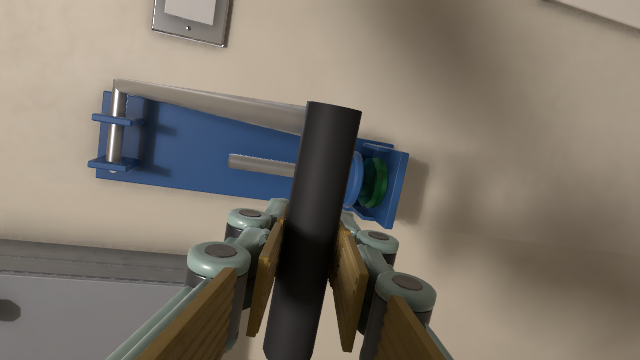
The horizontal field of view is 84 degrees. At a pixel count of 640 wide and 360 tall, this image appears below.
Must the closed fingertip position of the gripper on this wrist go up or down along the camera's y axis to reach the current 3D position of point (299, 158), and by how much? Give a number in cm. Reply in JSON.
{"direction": "up", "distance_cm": 4.5}

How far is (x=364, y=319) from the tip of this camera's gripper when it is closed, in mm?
63

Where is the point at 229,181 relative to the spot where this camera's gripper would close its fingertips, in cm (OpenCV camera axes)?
(-11.7, -3.2, 29.0)

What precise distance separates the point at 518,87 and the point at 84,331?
2.243 ft

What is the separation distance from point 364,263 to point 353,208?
37.1 cm

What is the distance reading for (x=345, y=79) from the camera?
506 millimetres

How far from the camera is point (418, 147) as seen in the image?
1.807 feet

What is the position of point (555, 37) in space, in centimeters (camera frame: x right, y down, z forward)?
(37.3, -22.6, 56.5)

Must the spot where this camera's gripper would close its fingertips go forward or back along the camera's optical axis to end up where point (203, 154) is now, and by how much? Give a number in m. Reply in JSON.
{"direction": "forward", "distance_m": 0.275}

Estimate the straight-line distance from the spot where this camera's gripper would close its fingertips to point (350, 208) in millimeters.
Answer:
333

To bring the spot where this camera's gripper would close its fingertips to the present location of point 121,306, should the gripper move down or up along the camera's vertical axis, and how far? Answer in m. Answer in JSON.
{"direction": "down", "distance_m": 0.110}

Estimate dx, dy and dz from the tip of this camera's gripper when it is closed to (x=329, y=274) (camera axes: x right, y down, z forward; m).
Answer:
(0.011, 0.016, -0.005)

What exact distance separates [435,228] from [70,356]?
520 millimetres

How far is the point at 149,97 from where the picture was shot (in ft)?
1.081

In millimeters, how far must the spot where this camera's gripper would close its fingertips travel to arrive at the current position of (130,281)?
307

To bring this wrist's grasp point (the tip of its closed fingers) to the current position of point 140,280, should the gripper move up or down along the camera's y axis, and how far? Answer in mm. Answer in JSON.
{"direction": "down", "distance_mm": 82}

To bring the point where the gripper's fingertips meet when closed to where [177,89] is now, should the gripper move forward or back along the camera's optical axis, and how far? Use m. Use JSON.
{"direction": "forward", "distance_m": 0.091}

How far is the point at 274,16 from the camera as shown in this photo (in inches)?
18.47

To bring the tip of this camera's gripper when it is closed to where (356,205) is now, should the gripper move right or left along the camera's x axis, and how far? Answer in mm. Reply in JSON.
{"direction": "right", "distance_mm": 61}

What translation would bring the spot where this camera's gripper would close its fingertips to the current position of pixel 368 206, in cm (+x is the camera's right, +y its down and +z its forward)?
(7.2, 0.1, 28.3)
